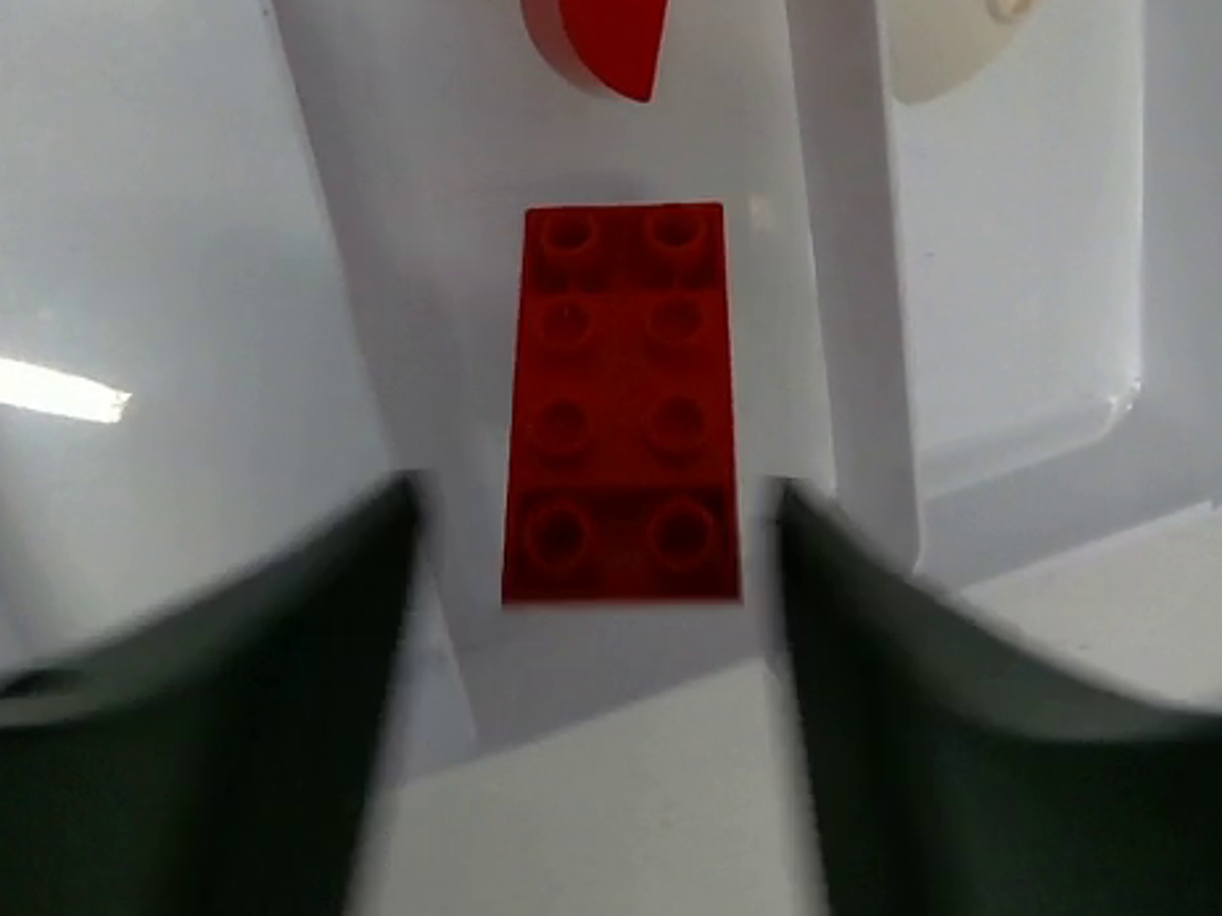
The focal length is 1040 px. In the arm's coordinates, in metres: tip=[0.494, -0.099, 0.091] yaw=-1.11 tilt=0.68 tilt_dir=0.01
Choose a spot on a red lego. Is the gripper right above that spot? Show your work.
Red lego: pixel (624, 468)
Where the gripper would land: (594, 490)
Error right in the image ~ 0.004 m
Error up in the image ~ 0.005 m
Image right, in the arm's axes = (cos(yaw), sin(yaw)) = (cos(-1.11), sin(-1.11)) = (0.445, -0.896)
Image up, in the arm's axes = (-sin(yaw), cos(yaw)) = (0.896, 0.445)
Move = error right * image right + error up * image up = 0.004 * (0.445, -0.896) + 0.005 * (0.896, 0.445) = (0.006, -0.001) m
Goal = tip + move = (0.494, -0.099) + (0.006, -0.001) = (0.500, -0.100) m
Length of the move = sqrt(0.006**2 + (-0.001)**2) = 0.006 m
Lined up (within 0.02 m)? 0.006 < 0.02, so yes
